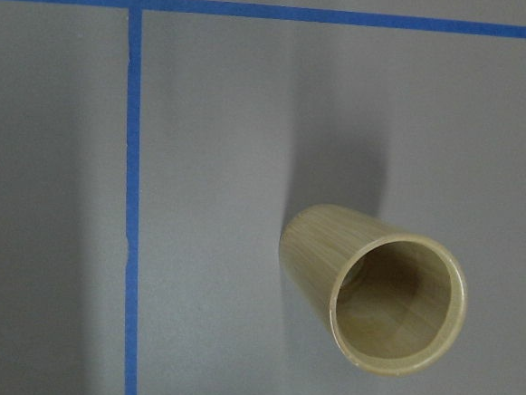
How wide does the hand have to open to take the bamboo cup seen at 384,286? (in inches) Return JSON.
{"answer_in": 3.1}
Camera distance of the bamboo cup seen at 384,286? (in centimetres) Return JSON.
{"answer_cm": 32.3}
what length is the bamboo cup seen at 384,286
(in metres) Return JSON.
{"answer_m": 0.136}
